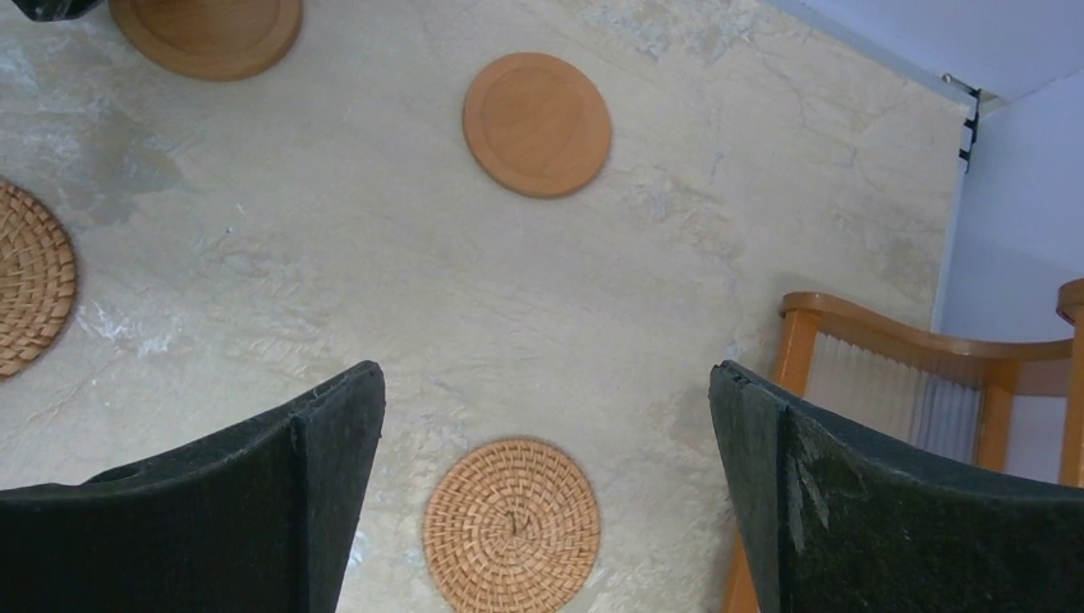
The span of the wooden coaster at (536, 115) from edge to edge is 4 inches.
